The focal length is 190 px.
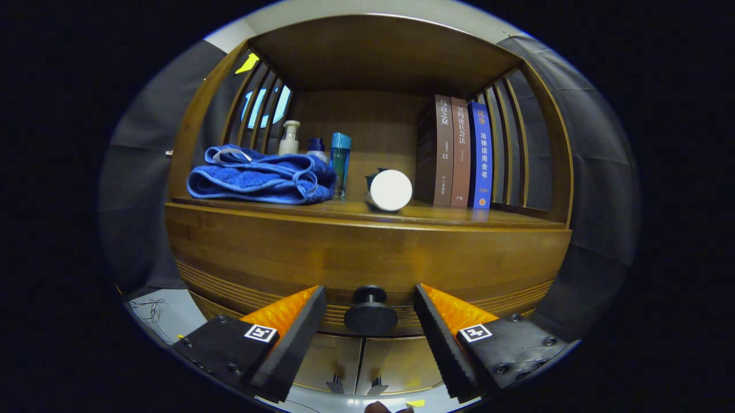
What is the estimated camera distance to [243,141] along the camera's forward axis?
10.84 inches

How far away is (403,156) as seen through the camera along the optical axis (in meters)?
0.466

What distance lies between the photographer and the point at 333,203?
0.677 feet

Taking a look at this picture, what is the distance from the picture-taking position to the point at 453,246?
5.37 inches

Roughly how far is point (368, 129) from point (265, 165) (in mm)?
360

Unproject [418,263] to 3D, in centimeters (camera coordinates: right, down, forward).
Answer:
(3.6, 4.3, 13.7)

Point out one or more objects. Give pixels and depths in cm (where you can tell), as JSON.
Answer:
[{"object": "white cylinder", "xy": [390, 190], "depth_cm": 16.4}, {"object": "worktop", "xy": [437, 213]}, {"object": "folded blue towel", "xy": [260, 178], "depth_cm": 16.0}]

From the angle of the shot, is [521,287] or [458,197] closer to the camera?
[521,287]

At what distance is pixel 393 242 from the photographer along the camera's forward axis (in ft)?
0.440

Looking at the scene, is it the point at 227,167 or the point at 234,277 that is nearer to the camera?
the point at 234,277

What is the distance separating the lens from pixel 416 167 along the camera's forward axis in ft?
1.503

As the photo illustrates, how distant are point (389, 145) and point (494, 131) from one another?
27.0 centimetres

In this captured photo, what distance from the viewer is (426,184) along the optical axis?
0.373 m

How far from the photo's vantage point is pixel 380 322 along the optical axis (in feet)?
0.353

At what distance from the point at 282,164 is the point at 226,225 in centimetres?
10.1

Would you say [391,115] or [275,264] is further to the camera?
[391,115]

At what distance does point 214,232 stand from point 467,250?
0.225 meters

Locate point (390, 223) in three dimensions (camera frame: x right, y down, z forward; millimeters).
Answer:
(13, 8, 137)
